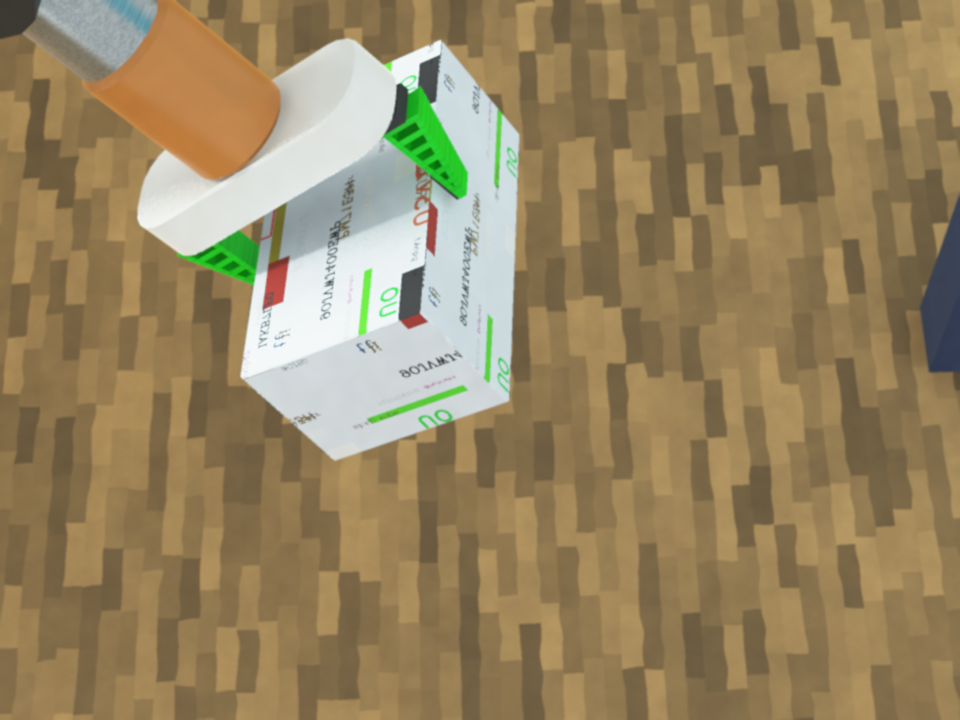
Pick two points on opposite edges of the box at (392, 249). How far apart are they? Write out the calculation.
Physical size ≈ 11.1 cm
Endpoints: (260, 245), (514, 254)
Size in pixels = √((514 - 260)² + (254 - 245)²) = 254 px
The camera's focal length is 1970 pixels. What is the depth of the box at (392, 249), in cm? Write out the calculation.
Depth = focal length × physical size / size in pixels = 1970 × 11.1 / 254 = 86.1 cm
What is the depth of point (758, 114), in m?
2.26
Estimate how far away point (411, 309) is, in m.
0.78
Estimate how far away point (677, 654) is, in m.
1.98
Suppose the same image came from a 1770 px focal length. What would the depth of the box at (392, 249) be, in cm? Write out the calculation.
Depth = focal length × physical size / size in pixels = 1770 × 11.1 / 254 = 77.4 cm
